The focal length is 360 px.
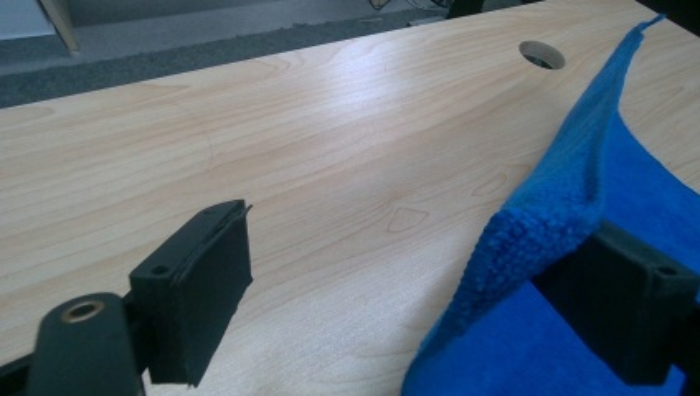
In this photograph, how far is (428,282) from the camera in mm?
203

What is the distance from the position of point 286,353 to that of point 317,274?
0.142ft

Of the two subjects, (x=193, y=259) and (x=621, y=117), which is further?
(x=621, y=117)

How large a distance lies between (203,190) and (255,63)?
0.131 meters

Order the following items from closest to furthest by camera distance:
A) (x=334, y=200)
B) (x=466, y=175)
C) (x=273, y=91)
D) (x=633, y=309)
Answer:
(x=633, y=309), (x=334, y=200), (x=466, y=175), (x=273, y=91)

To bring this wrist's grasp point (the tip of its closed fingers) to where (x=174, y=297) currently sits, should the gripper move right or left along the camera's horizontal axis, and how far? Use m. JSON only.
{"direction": "left", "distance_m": 0.041}

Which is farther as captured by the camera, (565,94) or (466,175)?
(565,94)

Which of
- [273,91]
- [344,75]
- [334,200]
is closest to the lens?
[334,200]

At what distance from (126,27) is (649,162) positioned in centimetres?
149.3

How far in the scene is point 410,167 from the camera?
25.2cm

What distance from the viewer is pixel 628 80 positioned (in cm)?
36.1

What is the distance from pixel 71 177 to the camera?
0.687ft

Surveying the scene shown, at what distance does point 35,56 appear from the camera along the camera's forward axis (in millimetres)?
1078

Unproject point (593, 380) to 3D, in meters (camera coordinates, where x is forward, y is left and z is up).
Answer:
(0.182, -0.124, -0.093)

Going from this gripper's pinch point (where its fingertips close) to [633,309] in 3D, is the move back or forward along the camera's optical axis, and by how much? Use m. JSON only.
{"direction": "back", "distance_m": 0.049}

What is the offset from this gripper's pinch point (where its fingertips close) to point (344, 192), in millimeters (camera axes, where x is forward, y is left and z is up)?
(118, 14, 11)

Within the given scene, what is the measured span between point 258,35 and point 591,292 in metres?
1.429

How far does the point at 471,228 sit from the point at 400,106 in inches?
4.59

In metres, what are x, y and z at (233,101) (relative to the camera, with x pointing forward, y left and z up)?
(0.265, 0.087, 0.072)

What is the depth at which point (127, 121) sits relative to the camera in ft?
0.786

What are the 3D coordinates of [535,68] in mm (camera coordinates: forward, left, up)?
(350, -182, 128)

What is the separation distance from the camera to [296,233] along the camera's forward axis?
20.9 centimetres

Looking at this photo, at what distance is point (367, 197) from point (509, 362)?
0.120 m

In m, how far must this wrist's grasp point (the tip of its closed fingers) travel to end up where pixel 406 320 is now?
0.097

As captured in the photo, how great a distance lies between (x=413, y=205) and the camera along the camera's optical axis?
0.765ft

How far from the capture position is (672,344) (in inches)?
2.49

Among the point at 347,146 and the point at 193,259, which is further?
the point at 347,146
